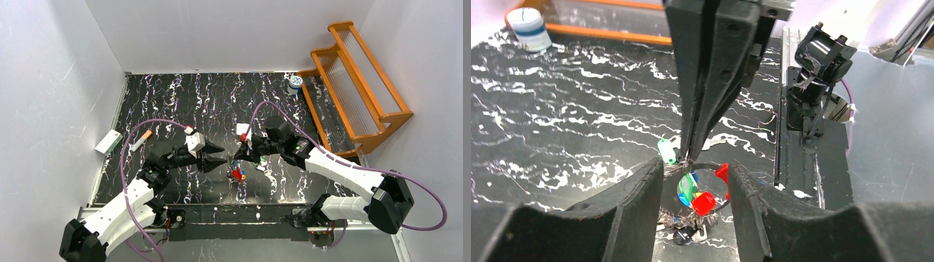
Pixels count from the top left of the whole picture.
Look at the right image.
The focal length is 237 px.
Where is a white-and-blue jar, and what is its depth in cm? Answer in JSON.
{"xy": [528, 23], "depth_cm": 50.1}
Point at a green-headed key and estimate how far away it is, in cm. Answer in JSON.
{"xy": [666, 151], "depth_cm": 39.3}
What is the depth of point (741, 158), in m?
0.40
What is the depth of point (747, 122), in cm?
45.5
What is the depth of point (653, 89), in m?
0.49
